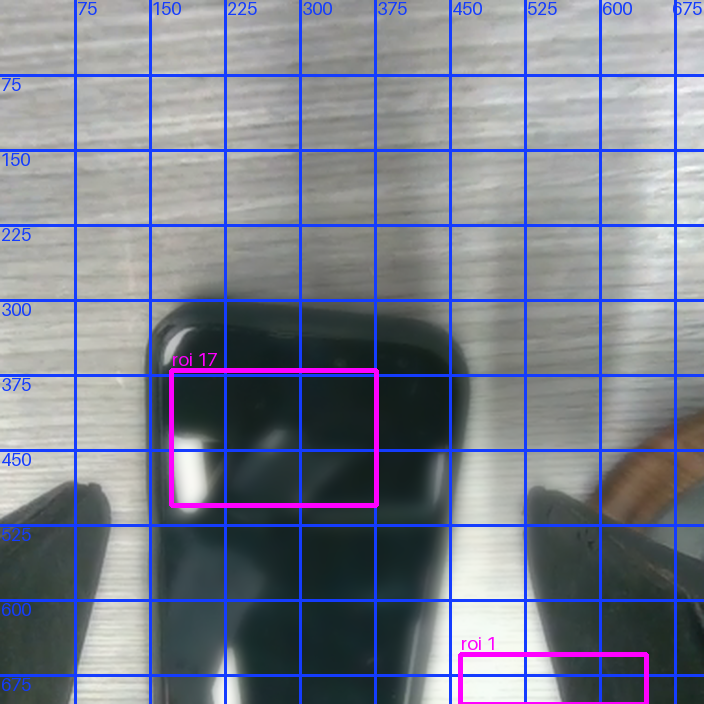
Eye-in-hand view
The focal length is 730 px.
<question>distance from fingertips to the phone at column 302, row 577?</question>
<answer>~4.5 centimeters</answer>
